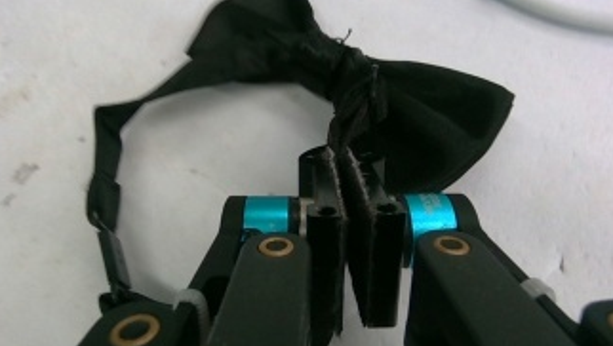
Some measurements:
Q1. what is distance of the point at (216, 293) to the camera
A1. Somewhere near 7.2 cm.

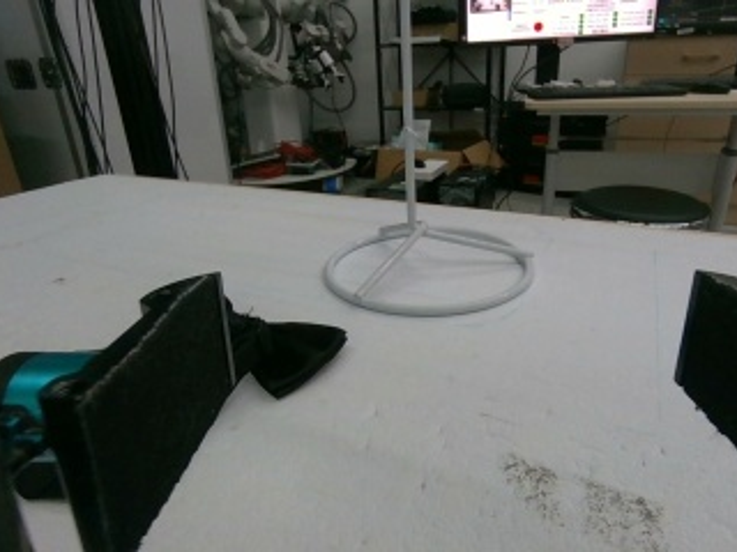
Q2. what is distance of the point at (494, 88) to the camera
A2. Somewhere near 307.1 cm.

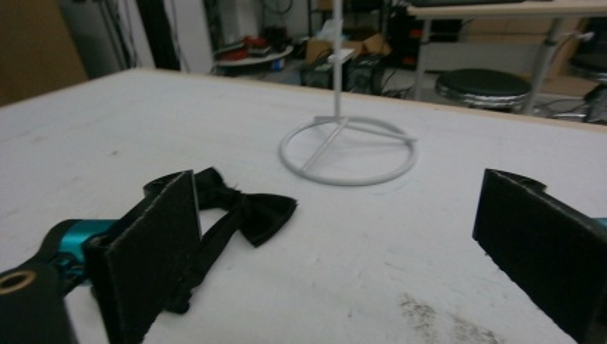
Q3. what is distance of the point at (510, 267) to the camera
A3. Somewhere near 8.3 cm.

